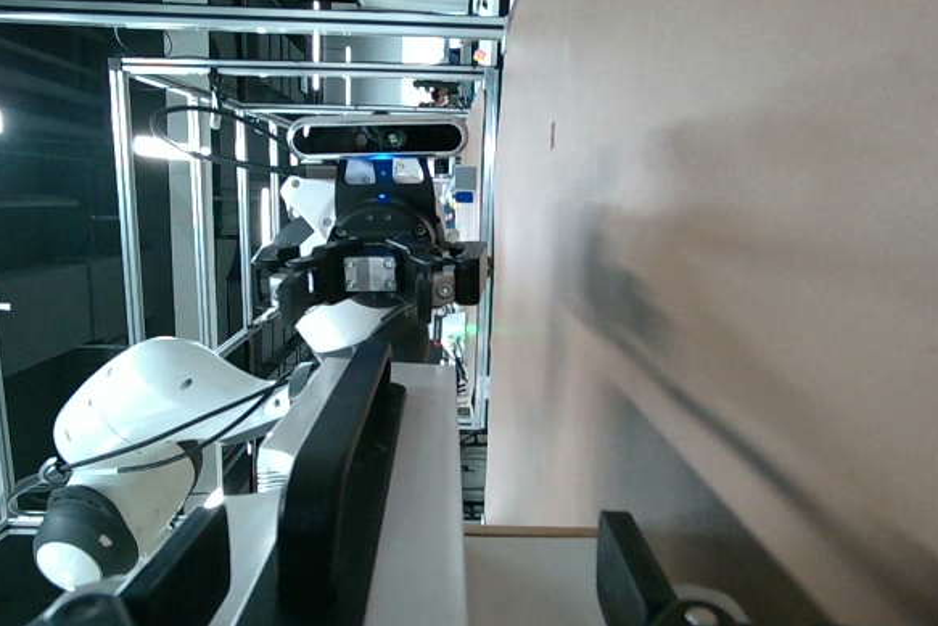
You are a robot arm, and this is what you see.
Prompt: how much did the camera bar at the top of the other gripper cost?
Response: i can't tell its price from a photo.

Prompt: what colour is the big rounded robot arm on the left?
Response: white and black

Prompt: In image terms, is the spot located at (327, 504) left of the end effector?
Response: yes

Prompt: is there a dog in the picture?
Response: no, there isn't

